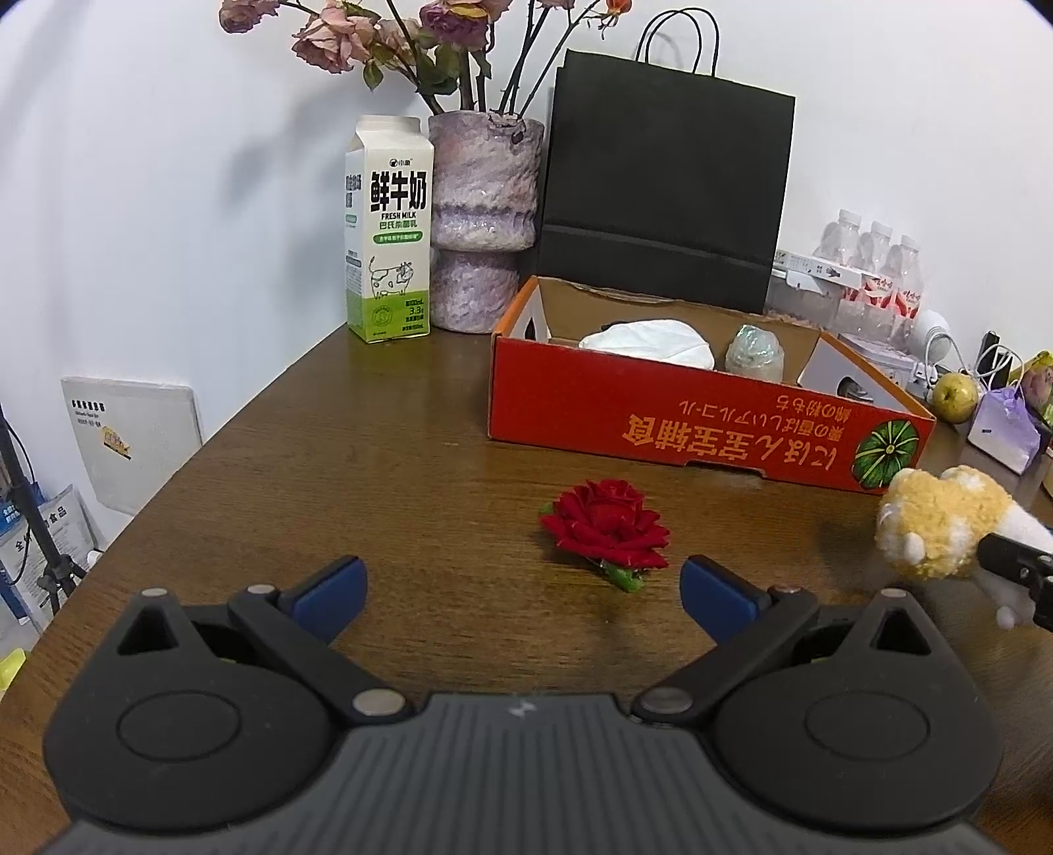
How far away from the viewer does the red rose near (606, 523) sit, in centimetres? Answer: 20.8 cm
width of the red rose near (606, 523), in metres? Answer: 0.055 m
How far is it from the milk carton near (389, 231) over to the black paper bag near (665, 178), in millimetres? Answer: 282 mm
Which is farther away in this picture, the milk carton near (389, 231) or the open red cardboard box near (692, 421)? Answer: the milk carton
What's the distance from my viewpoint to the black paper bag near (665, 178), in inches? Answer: 17.2 in
